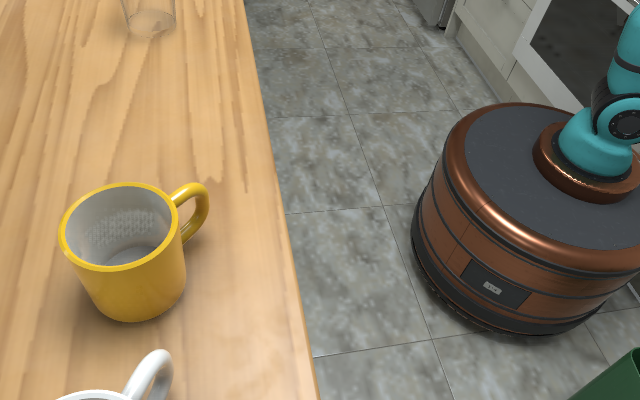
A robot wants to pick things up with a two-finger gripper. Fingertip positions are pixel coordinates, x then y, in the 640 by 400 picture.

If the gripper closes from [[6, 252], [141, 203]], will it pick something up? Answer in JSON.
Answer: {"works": false, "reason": "finger_hits_object"}

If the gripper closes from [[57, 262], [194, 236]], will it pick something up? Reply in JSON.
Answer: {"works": true}

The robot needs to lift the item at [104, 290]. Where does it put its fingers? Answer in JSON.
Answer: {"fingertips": [[58, 273], [193, 228]]}

